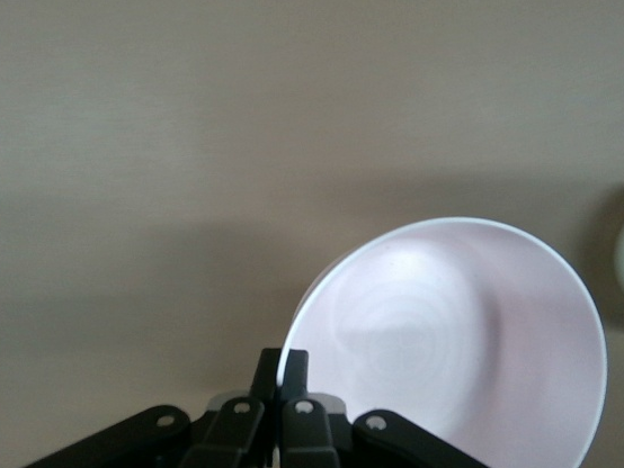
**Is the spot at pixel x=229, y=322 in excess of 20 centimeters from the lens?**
yes

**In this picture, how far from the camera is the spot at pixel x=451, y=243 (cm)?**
16.7 centimeters

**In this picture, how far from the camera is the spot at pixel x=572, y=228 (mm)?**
315 millimeters

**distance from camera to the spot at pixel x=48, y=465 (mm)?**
94 millimeters

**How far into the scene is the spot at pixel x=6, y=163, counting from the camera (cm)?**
28.4 centimeters

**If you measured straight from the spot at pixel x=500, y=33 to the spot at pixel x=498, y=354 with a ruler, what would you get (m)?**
0.223 meters

